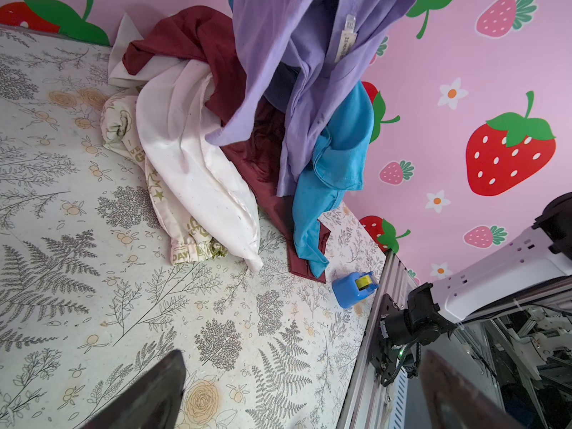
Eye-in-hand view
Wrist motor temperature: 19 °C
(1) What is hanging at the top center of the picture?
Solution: It is a piece of light purple fabric.
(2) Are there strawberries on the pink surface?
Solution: Yes, the pink surface has strawberries printed on it.
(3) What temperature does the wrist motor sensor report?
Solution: The wrist motor sensor reports 19 °C.
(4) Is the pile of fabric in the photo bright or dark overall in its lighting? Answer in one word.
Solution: Bright
(5) For the fingertips, which is closer: the cream printed fabric at pixel (123,129) or the white garment at pixel (193,167)?
Solution: The white garment.
